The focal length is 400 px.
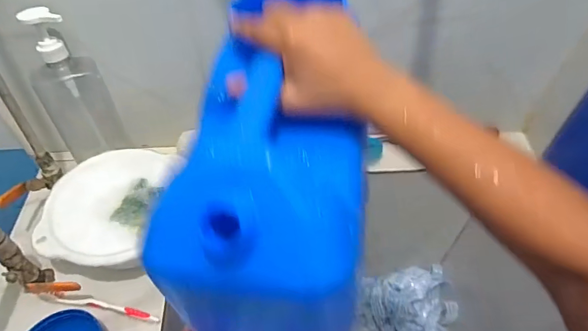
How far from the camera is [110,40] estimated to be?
0.603 m

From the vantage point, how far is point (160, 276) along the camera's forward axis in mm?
284

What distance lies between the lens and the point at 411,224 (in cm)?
102.1

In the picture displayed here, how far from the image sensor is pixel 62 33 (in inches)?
22.93

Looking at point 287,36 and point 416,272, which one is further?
point 416,272

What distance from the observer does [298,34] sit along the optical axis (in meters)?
0.313

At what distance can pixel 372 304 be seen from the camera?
0.963 meters

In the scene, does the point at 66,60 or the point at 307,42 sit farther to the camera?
the point at 66,60

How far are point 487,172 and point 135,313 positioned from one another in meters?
0.489

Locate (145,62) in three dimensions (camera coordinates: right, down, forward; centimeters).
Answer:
(-23.1, -16.0, 63.1)

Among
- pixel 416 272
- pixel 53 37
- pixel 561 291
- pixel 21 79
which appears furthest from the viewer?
pixel 416 272

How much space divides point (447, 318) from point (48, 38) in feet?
3.139

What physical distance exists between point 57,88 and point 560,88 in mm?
814

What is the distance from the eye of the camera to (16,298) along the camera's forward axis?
0.578m

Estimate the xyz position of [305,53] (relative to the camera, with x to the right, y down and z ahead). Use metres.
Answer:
(0.009, -0.086, 0.314)

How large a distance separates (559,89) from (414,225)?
454 millimetres

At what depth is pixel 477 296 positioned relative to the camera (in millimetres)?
917

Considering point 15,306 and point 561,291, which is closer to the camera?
point 561,291

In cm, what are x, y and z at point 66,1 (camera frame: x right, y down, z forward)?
(-31.4, -22.5, 56.4)

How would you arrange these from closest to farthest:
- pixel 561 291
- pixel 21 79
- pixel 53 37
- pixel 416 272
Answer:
pixel 561 291, pixel 53 37, pixel 21 79, pixel 416 272

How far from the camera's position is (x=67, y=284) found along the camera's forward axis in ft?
1.716

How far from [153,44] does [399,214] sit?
716 millimetres
